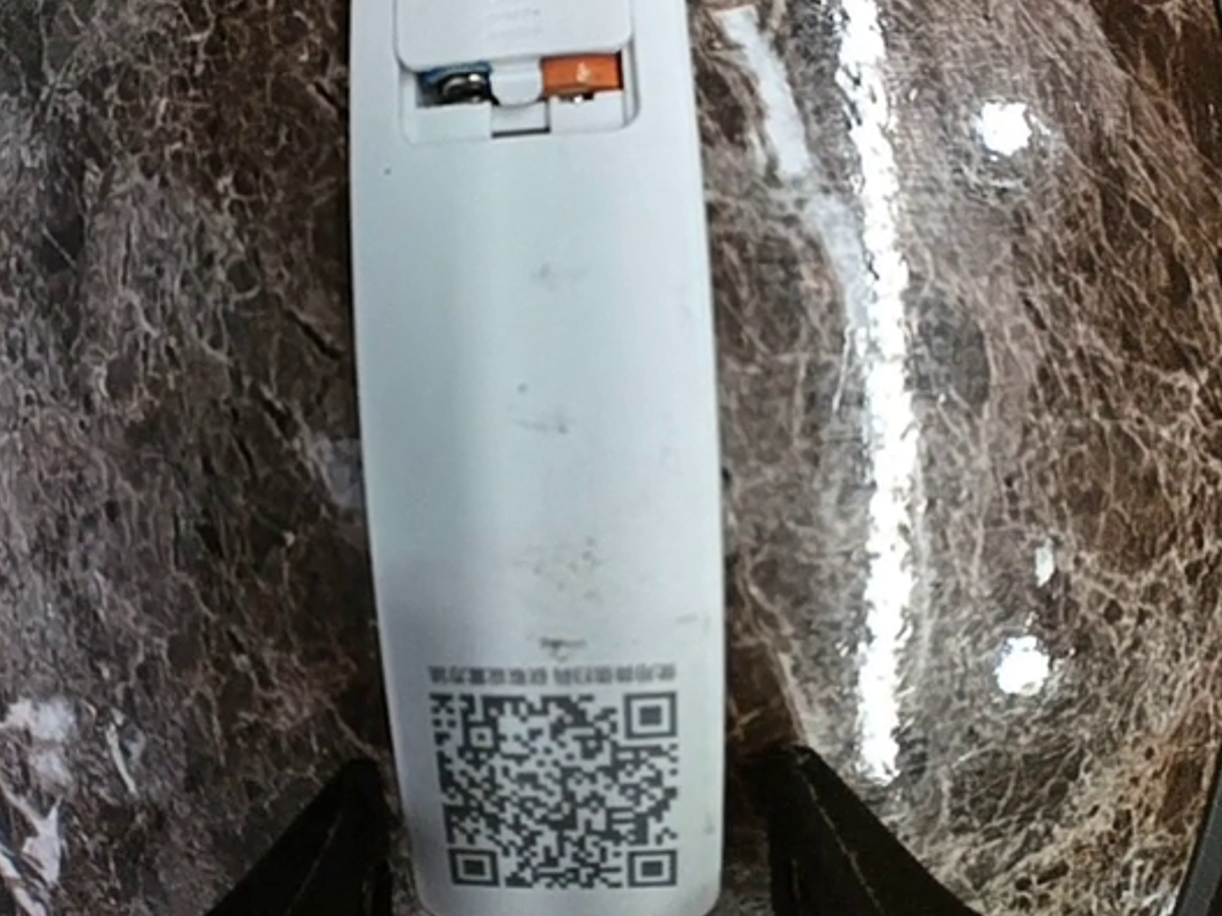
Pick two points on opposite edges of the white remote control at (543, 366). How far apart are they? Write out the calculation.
True size: about 3.4 cm
Opposite edges: (361, 376), (713, 358)
Size in pixels = sqrt((713 - 361)^2 + (376 - 358)^2) = 352 px
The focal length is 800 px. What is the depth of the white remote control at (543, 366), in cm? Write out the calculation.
Distance = focal length * true size / size in pixels = 800 * 3.4 / 352 = 7.7 cm
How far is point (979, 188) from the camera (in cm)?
9.2
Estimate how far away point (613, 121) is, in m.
0.075
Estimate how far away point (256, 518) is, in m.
0.100
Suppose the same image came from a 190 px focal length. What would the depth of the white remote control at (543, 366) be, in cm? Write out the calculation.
Distance = focal length * true size / size in pixels = 190 * 3.4 / 352 = 1.8 cm
